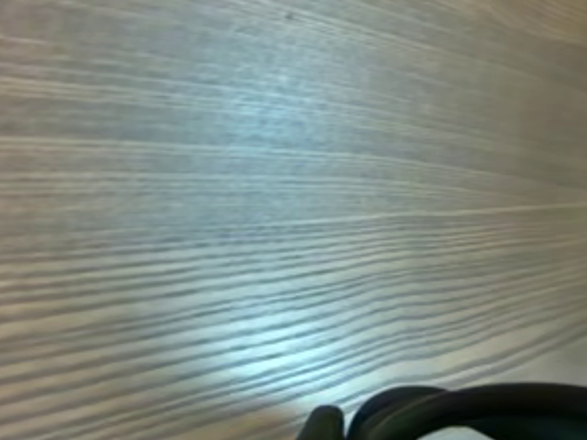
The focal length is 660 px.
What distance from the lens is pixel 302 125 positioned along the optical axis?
316 millimetres

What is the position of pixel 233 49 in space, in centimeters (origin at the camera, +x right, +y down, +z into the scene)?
(-2.5, -7.2, 28.1)

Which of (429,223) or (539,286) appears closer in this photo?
(429,223)

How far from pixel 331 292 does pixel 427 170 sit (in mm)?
93

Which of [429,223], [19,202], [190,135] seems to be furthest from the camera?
[429,223]

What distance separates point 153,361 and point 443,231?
0.655ft

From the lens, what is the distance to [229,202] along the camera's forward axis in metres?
0.303

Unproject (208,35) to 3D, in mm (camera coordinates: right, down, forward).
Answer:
(-34, -75, 272)

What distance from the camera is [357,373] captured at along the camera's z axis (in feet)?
1.309

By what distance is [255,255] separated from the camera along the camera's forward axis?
1.055 feet

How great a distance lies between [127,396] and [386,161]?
6.92 inches

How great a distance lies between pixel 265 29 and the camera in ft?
0.946

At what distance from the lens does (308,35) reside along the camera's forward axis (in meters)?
0.303

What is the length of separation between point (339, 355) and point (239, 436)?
0.238 feet

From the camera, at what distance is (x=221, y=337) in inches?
12.74

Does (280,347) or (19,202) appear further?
(280,347)

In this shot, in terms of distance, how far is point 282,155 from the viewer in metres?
0.315

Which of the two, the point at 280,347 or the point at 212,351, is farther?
the point at 280,347

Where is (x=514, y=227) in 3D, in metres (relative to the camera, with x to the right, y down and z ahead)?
(0.161, 0.005, 0.467)

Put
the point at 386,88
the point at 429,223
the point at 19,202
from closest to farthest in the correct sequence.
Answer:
the point at 19,202
the point at 386,88
the point at 429,223

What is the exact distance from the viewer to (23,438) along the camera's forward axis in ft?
0.901

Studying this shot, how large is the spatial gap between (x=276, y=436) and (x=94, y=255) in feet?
0.527

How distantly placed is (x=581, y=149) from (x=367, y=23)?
0.263m
